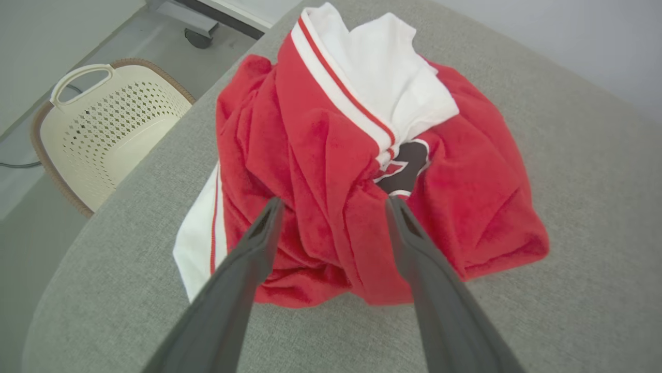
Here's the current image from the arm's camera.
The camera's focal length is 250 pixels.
1. Identify the one closer to the camera: point (404, 267) or point (210, 24).
point (404, 267)
2. Compare the depth of point (162, 17) and point (605, 267); which is closer to the camera?
point (605, 267)
3. 1200 mm: is point (103, 40) farther than that from the camera? Write 1 for yes and 0 for no.
0
